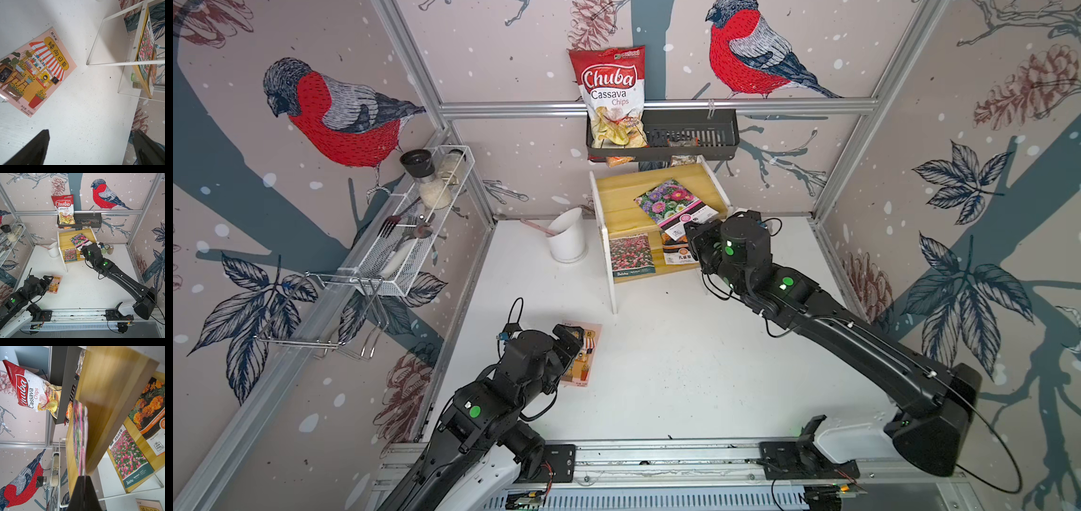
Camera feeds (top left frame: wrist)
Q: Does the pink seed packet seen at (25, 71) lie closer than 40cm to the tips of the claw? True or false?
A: true
